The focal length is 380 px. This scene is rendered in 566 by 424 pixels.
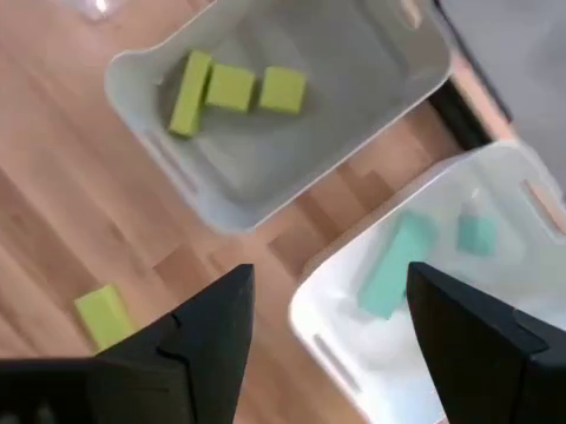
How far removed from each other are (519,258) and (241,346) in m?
0.326

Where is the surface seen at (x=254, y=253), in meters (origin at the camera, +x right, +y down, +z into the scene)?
(-0.025, 0.037, 0.339)

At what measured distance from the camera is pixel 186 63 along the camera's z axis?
30.7 cm

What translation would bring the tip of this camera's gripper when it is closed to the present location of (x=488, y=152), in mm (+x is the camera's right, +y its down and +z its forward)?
(129, -61, 153)

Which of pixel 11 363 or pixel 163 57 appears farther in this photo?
pixel 163 57

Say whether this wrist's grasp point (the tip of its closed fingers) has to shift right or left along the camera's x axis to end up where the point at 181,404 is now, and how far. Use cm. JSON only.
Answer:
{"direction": "left", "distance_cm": 3.1}

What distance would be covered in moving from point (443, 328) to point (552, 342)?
2.4 centimetres

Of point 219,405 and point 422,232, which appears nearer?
point 219,405

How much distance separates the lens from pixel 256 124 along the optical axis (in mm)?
324

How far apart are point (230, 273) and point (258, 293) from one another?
0.818 ft

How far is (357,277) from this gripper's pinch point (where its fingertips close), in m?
0.236

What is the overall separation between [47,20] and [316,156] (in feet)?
0.812

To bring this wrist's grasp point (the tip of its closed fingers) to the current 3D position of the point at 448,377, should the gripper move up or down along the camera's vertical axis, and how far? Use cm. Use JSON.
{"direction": "down", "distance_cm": 1.7}

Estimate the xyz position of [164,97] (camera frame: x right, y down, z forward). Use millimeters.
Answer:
(-97, -94, 318)

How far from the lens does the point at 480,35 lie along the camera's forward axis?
3.785 feet

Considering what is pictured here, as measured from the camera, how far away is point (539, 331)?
0.063 meters

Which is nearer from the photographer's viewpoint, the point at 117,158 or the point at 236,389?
the point at 236,389

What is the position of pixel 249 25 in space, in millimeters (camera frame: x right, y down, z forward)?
(-27, -152, 312)

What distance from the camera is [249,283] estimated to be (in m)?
0.095

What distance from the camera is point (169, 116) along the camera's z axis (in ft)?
1.058

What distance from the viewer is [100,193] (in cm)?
33.4

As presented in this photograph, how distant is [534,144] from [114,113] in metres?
1.283

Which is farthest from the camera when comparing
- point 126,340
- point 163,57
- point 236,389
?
point 163,57

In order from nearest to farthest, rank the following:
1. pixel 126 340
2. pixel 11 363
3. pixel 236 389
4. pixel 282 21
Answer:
pixel 11 363 → pixel 126 340 → pixel 236 389 → pixel 282 21

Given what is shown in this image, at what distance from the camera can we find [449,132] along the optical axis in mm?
324

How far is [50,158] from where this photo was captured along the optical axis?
1.086 feet
